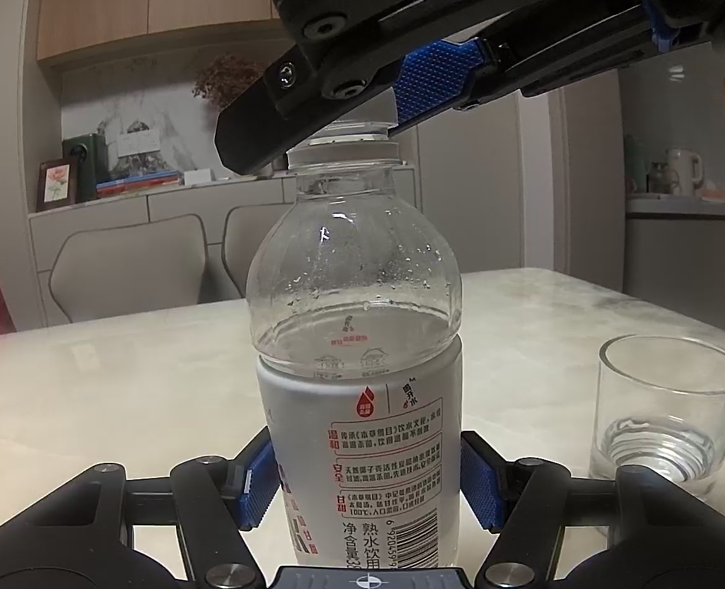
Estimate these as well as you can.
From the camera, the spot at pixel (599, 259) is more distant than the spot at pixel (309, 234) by 1.29 m.
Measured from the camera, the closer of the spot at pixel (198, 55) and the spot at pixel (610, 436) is the spot at pixel (610, 436).
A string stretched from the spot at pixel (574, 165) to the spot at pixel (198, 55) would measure 1.36 m.
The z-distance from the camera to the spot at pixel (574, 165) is 1.30 m.
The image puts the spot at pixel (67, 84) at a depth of 1.42 m.
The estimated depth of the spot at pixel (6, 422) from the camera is 0.32 m.
